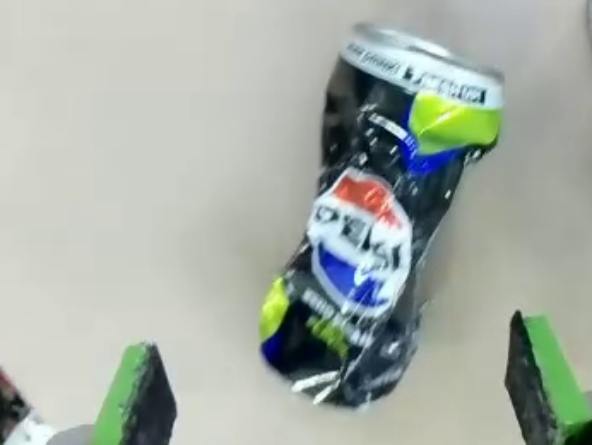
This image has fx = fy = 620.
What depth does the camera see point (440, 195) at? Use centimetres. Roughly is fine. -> 20 centimetres
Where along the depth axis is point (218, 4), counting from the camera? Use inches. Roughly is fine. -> 9 inches
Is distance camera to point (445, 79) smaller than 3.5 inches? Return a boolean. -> false
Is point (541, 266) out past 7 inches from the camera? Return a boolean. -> true
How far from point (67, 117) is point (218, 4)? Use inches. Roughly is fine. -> 3 inches
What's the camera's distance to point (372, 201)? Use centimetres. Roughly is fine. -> 20 centimetres
